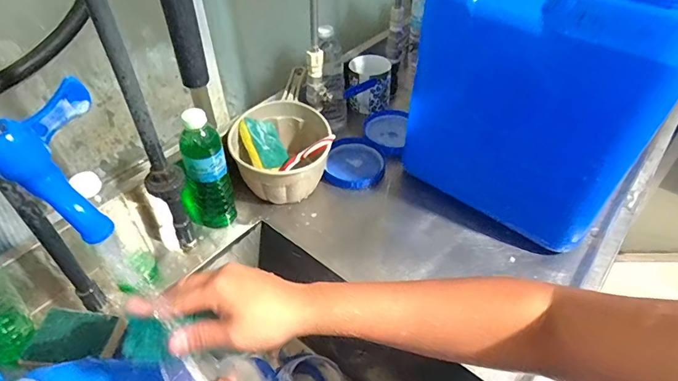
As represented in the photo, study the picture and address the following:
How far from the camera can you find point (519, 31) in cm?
50.1

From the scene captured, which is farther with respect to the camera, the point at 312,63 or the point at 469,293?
the point at 312,63

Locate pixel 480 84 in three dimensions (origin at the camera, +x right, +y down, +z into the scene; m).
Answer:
(0.187, -0.141, 0.561)

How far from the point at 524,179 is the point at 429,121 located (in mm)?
161

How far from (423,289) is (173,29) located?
0.937 feet

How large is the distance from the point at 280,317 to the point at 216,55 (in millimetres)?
541

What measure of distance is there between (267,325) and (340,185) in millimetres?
432

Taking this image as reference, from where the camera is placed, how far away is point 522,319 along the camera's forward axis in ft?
1.139

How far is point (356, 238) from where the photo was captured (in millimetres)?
699

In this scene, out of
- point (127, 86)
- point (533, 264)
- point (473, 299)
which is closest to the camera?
point (473, 299)

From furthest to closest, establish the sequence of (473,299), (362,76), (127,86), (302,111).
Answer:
(362,76) → (302,111) → (127,86) → (473,299)

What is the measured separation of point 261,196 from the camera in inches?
28.90

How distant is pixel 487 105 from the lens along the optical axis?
0.571m

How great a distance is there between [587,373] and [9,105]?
29.11 inches

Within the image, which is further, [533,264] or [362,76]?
[362,76]

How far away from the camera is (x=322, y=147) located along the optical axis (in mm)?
694

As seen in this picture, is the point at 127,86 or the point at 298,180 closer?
the point at 127,86

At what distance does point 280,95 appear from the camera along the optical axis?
0.793 meters

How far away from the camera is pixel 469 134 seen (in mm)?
610

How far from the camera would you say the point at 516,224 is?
0.659 meters

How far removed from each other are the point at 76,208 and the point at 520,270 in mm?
599

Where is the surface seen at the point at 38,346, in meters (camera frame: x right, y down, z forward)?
(-0.387, 0.201, 0.546)

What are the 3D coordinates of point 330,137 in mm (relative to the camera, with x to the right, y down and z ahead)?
(-15, -86, 690)
